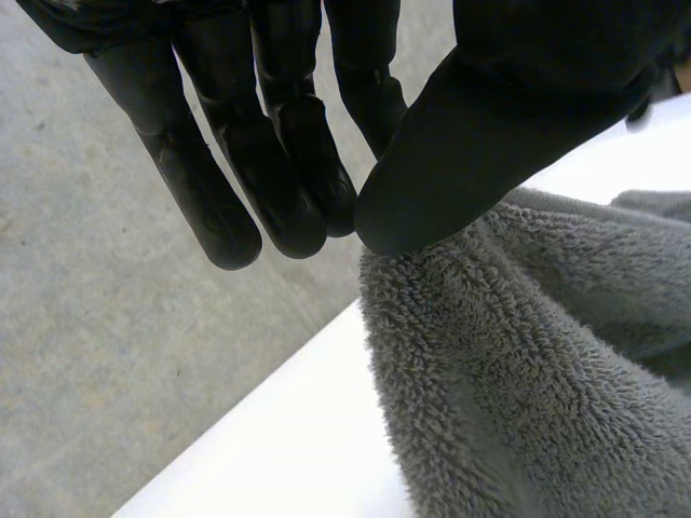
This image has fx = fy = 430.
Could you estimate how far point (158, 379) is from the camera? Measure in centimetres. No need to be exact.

63 cm

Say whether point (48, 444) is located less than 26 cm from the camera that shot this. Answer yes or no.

no

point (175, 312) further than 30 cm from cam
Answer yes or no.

yes

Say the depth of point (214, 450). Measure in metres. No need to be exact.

0.59 m

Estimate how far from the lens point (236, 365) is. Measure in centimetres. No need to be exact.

68 cm

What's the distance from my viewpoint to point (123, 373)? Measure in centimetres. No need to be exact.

61 cm

